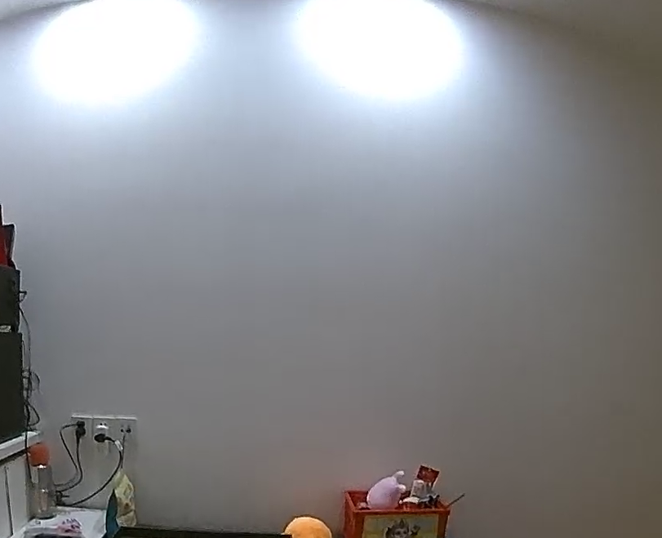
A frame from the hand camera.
- How much distance separates the camera from point (x=597, y=381)?
1: 1.80 m
2: 0.98 m
- 1
- Is point (x=5, y=158) less than 1 m away from where the picture was taken?
1: No
2: Yes
- 1
- distance camera point (x=171, y=32)
1: 1.25 m
2: 0.86 m
3: 1.80 m
- 3
- How far is it from point (x=171, y=32) over to point (x=174, y=295)?
1: 4.50 m
2: 2.20 m
3: 1.08 m
4: 0.53 m
- 3
- At what distance from the camera does point (x=149, y=305) appear?
1: 1.61 m
2: 3.02 m
- 1
- Give me the depth of point (x=377, y=448).
1: 1.64 m
2: 2.76 m
- 1
